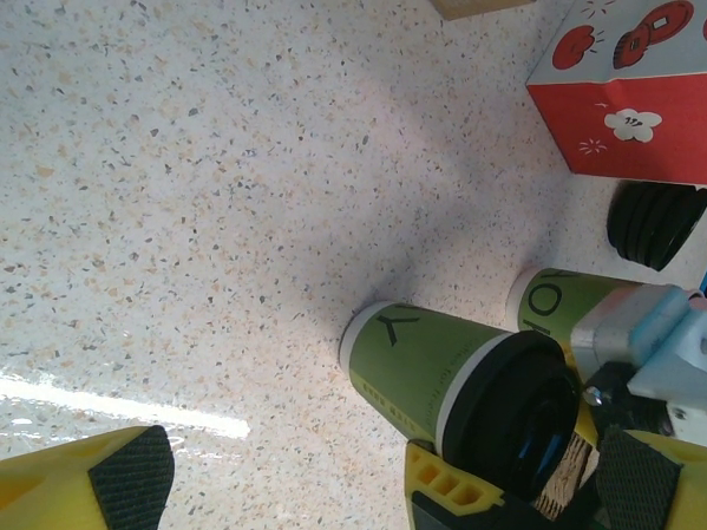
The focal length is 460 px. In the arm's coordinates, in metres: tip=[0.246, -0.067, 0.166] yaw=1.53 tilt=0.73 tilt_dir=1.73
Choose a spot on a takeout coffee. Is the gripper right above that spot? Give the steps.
Takeout coffee: pixel (431, 372)
Going straight down, the gripper lands at: (157, 270)
Gap right in the picture ≈ 0.092 m
Gap up in the picture ≈ -0.049 m
Picture right, in the arm's axes = (cos(yaw), sin(yaw)) = (cos(1.53), sin(1.53)) = (0.041, 0.999)
Picture up, in the arm's axes = (-sin(yaw), cos(yaw)) = (-0.999, 0.041)
Move = gap right × picture right + gap up × picture up = 0.092 × (0.041, 0.999) + (-0.049) × (-0.999, 0.041) = (0.053, 0.090) m
Goal = tip + move = (0.246, -0.067) + (0.053, 0.090) = (0.299, 0.023) m
Distance to move = √(0.053² + 0.090²) = 0.104 m
Lined up (within 0.02 m)? 0.104 ≥ 0.02, so no
